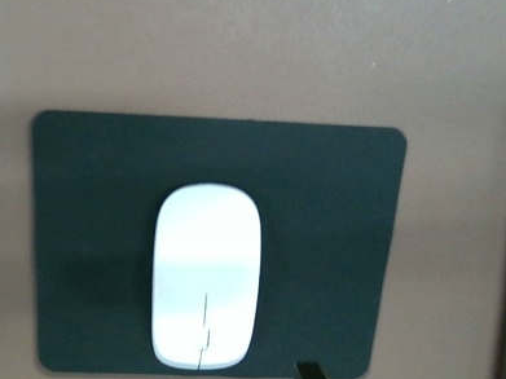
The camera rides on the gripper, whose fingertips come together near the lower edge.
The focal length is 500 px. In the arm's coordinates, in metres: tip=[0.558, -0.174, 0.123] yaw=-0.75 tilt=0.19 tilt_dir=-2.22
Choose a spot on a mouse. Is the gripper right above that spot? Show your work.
Mouse: at (209, 229)
Where the gripper would land: (156, 236)
Offset right in the picture ≈ 0.029 m
Offset up in the picture ≈ 0.003 m
Picture right, in the arm's axes = (cos(yaw), sin(yaw)) = (cos(-0.75), sin(-0.75)) = (0.732, -0.682)
Picture up, in the arm's axes = (-sin(yaw), cos(yaw)) = (0.682, 0.732)
Move = offset right · picture right + offset up · picture up = 0.029 · (0.732, -0.682) + 0.003 · (0.682, 0.732) = (0.023, -0.018) m
Target = tip + move = (0.558, -0.174) + (0.023, -0.018) = (0.581, -0.192) m
Length of the move = √(0.023² + (-0.018)²) = 0.029 m
Lined up (within 0.02 m)? 0.029 ≥ 0.02, so no
